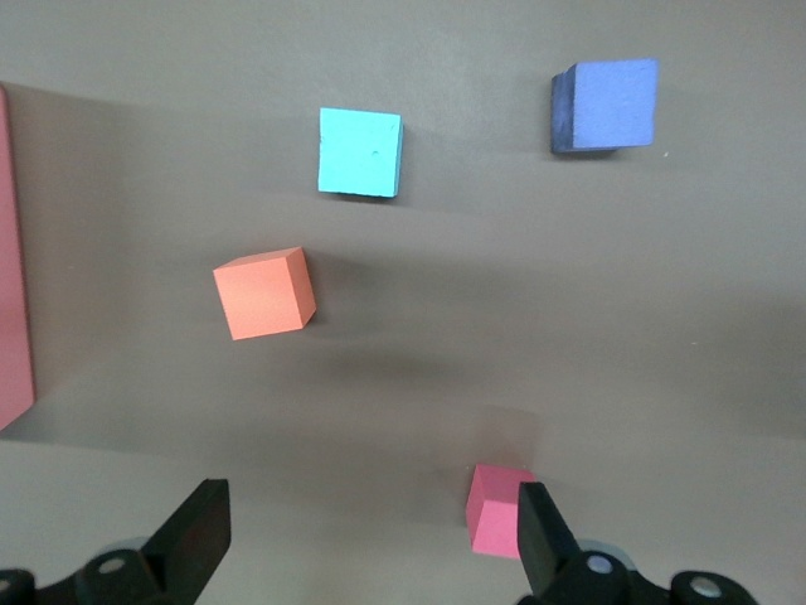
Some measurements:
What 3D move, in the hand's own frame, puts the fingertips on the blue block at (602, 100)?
right: 15.0 cm / up: 19.4 cm / forward: 20.1 cm

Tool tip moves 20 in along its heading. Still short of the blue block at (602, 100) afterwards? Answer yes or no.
no

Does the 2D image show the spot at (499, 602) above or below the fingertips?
below

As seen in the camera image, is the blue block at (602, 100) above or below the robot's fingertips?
above

